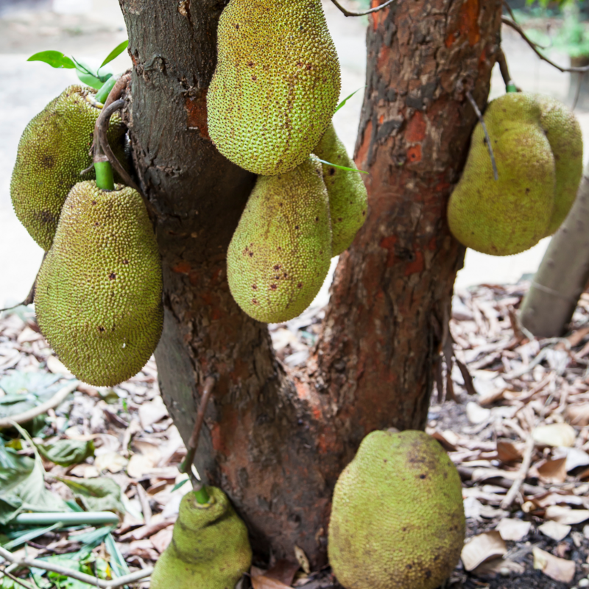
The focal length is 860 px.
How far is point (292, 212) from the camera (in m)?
1.28
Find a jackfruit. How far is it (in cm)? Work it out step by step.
Location: (102, 285)
Endpoints: (95, 182), (101, 385)
Apparent size = sqrt((101 - 95)**2 + (385 - 182)**2) = 203 px
Actual size ~ 29.8 cm
Depth = focal length * actual size / apparent size = 860 * 29.8 / 203 = 126.2 cm
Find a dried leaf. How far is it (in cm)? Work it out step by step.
Location: (482, 549)
Endpoints: (462, 560), (502, 538)
Apparent size = sqrt((502 - 462)**2 + (560 - 538)**2) = 46 px
Actual size ~ 9.6 cm
Depth = focal length * actual size / apparent size = 860 * 9.6 / 46 = 179.5 cm
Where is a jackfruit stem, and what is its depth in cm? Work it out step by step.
Location: (194, 442)
Endpoints: (197, 500), (207, 376)
Apparent size = sqrt((207 - 197)**2 + (500 - 376)**2) = 124 px
Actual size ~ 22.9 cm
Depth = focal length * actual size / apparent size = 860 * 22.9 / 124 = 158.8 cm
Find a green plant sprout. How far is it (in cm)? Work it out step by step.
Location: (81, 66)
Endpoints: (26, 60), (112, 71)
Apparent size = sqrt((112 - 26)**2 + (71 - 60)**2) = 87 px
Actual size ~ 13.5 cm
Depth = focal length * actual size / apparent size = 860 * 13.5 / 87 = 133.4 cm
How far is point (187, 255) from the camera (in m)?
1.43
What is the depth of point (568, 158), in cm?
166.8
